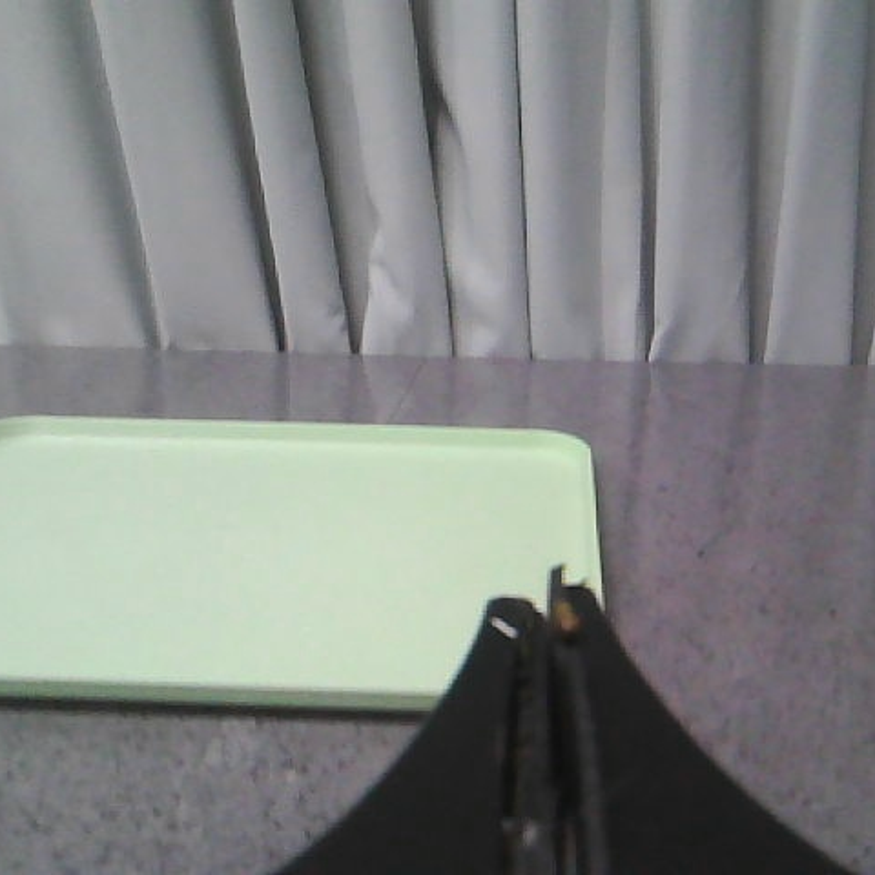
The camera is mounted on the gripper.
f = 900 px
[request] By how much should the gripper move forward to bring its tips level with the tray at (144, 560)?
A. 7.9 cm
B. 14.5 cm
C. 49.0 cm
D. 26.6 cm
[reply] D
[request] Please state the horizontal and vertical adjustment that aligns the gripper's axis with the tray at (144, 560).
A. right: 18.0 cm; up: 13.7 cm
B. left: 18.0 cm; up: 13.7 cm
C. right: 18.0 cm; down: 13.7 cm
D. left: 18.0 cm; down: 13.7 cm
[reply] D
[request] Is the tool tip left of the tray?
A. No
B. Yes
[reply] A
